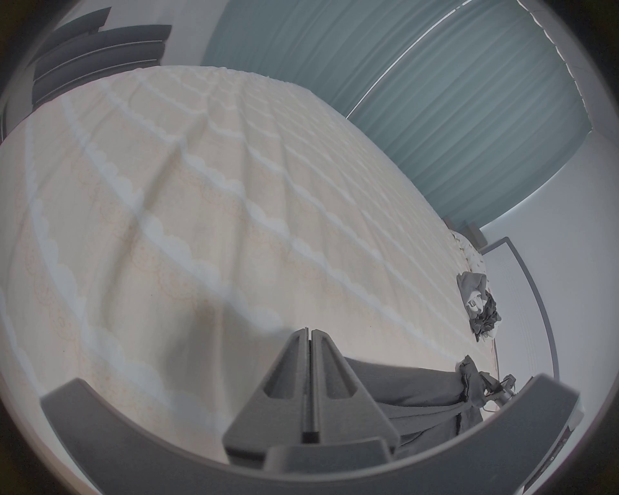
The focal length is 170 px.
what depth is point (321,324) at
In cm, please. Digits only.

13.7

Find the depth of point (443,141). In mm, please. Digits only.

983

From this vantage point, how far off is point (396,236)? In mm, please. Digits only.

321

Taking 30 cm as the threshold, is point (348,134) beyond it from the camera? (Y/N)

Y

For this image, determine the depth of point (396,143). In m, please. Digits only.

1.135

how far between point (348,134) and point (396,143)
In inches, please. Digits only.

34.7

